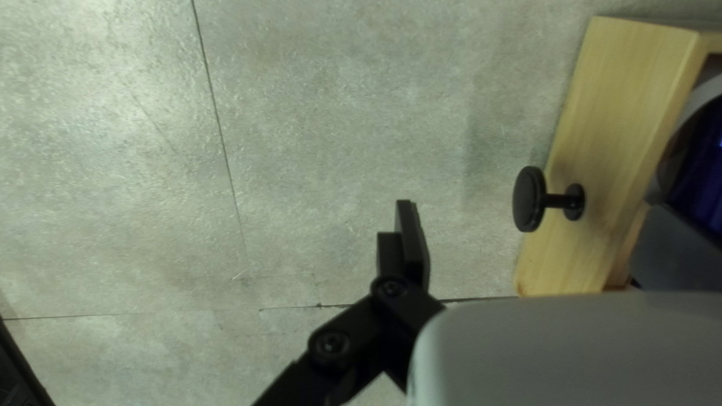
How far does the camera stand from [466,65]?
0.19 m

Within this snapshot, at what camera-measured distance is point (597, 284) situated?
0.17 meters

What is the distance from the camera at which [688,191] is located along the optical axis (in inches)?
6.27

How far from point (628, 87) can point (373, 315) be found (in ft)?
0.43

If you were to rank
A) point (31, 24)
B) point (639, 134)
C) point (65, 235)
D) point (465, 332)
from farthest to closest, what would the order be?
point (65, 235)
point (31, 24)
point (639, 134)
point (465, 332)

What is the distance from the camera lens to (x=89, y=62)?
0.19 meters

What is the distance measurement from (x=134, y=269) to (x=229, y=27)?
0.522ft

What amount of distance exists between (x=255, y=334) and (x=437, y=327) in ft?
0.74

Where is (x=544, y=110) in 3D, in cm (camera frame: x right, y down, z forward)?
(9.4, -4.8, 20.4)

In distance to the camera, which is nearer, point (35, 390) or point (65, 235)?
point (65, 235)

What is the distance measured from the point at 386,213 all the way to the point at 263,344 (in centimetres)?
13.4

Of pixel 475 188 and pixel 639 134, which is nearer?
pixel 639 134

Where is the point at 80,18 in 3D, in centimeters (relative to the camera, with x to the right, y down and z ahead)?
(-12.7, -8.4, 18.1)

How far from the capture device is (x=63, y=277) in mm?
250

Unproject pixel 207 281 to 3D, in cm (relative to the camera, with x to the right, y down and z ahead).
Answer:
(-9.6, 4.9, 25.3)

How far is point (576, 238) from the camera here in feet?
0.60

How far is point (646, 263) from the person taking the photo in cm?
14.6

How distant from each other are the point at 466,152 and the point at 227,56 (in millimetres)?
129

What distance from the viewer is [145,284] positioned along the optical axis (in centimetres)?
25.4

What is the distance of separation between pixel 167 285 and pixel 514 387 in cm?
24.1

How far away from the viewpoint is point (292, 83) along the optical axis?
0.643 feet

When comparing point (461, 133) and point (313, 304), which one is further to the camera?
point (313, 304)

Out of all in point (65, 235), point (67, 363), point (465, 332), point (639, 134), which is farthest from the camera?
point (67, 363)
